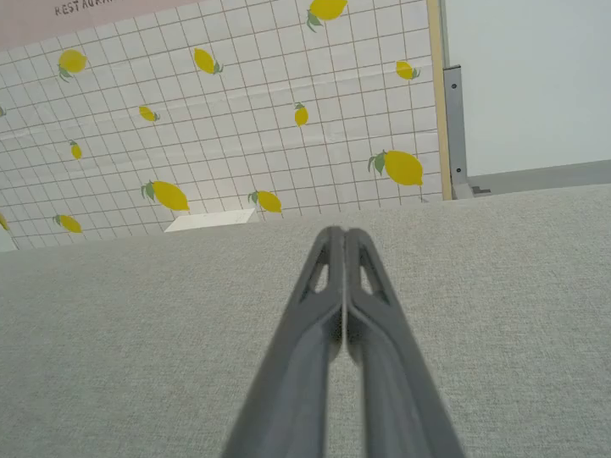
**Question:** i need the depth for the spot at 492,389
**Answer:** About 22.9 centimeters

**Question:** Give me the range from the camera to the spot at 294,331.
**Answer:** About 7.8 centimeters

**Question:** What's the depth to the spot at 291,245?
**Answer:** About 40.9 centimeters

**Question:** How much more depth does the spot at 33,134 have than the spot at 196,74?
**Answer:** About 16.4 centimeters

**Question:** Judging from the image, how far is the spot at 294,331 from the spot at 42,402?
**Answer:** About 29.8 centimeters

